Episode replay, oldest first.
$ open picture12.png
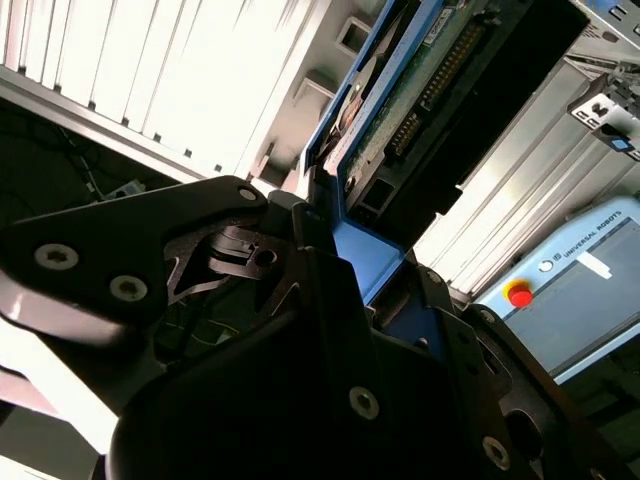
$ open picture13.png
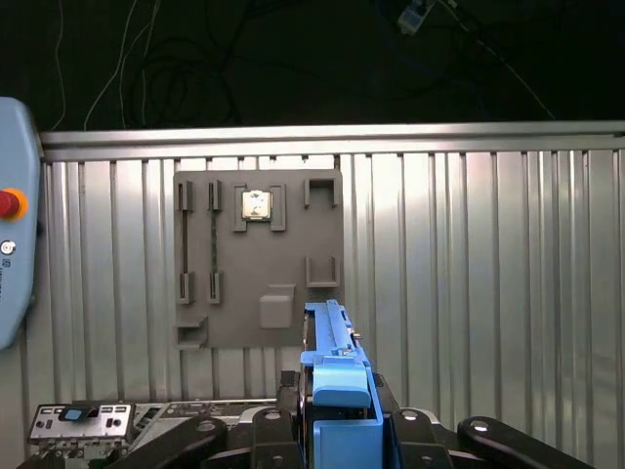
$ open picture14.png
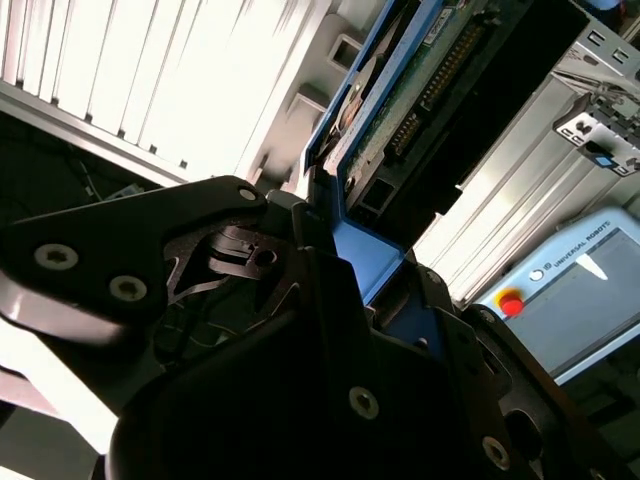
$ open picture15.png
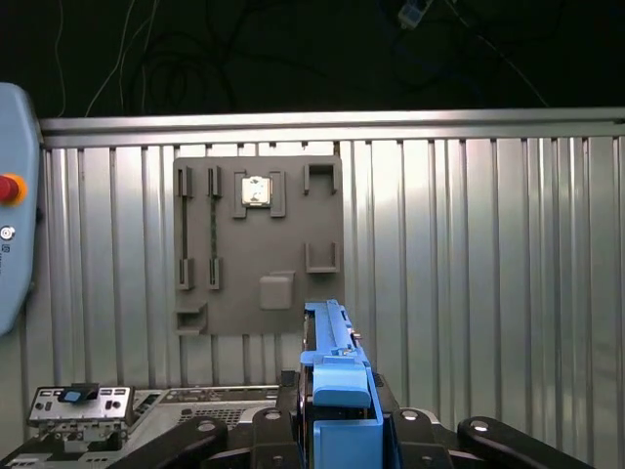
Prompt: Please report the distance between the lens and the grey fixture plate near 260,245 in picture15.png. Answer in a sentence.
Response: The grey fixture plate near 260,245 in picture15.png lies at roughly 471 millimetres from the camera.

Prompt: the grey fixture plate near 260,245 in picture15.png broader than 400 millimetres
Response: No

